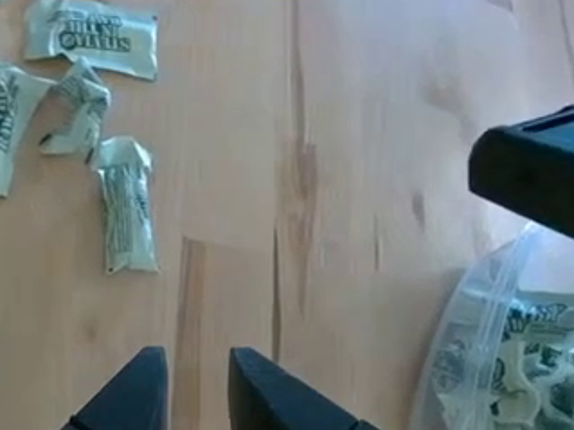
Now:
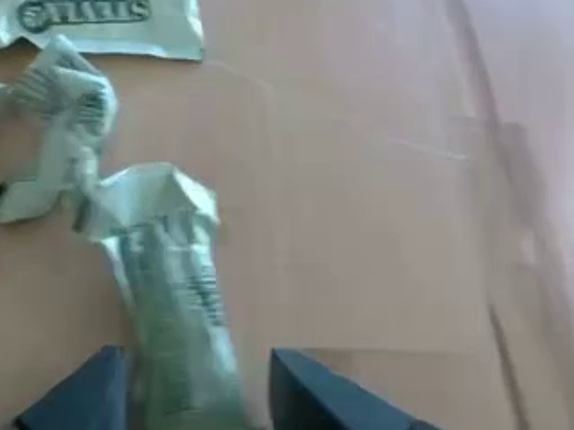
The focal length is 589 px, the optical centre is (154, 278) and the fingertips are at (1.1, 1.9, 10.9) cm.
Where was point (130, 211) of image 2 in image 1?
[111, 158]
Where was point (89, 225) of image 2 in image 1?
[91, 162]
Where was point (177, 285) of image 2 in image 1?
[130, 196]
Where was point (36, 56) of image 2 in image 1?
[70, 67]
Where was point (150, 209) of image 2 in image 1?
[120, 158]
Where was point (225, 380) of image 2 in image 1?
[147, 242]
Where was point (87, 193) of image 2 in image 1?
[93, 147]
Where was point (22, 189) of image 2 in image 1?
[60, 139]
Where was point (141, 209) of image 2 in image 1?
[116, 158]
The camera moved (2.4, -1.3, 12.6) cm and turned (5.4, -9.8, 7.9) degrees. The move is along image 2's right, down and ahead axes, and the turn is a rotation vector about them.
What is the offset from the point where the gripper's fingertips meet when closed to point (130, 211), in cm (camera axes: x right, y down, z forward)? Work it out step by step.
In image 1: (111, 158)
Lens distortion: small
Without the rotation = (111, 158) rotated by (-5.4, 9.8, -7.9) degrees = (200, 215)
Disparity in x = 200 − 130 = 70 px
Pixels from centre = 200 − 154 = 46 px
Depth = (focal length × move right − pixels from centre × move ahead) / disparity = (589 × 2.4 − 46 × 12.6) / 70 = (1413.6 − 579.6) / 70 = 834 / 70 = 11.9 cm
Right of the camera = (x − centre x) × depth / focal length = (130 − 154) × 11.9 / 589 = -0.5 cm
Down from the camera = (y − centre y) × depth / focal length = (211 − 278) × 11.9 / 589 = -1.4 cm
Offset = (right, down, depth) − fingertips = (-0.5, -1.4, 11.9) − (1.1, 1.9, 10.9) = (-1.6, -3.3, 1.0) cm
Between the fingers? no
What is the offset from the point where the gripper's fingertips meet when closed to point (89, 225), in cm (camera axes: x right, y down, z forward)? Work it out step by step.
In image 1: (91, 162)
Lens distortion: small
Without the rotation = (91, 162) rotated by (-5.4, 9.8, -7.9) degrees = (181, 222)
Disparity in x = 181 − 89 = 92 px
Pixels from centre = 181 − 154 = 27 px
Depth = (focal length × move right − pixels from centre × move ahead) / disparity = (589 × 2.4 − 27 × 12.6) / 92 = (1413.6 − 340.2) / 92 = 1073.4 / 92 = 11.7 cm
Right of the camera = (x − centre x) × depth / focal length = (89 − 154) × 11.7 / 589 = -1.3 cm
Down from the camera = (y − centre y) × depth / focal length = (225 − 278) × 11.7 / 589 = -1.1 cm
Offset = (right, down, depth) − fingertips = (-1.3, -1.1, 11.7) − (1.1, 1.9, 10.9) = (-2.4, -3.0, 0.8) cm
Between the fingers? no
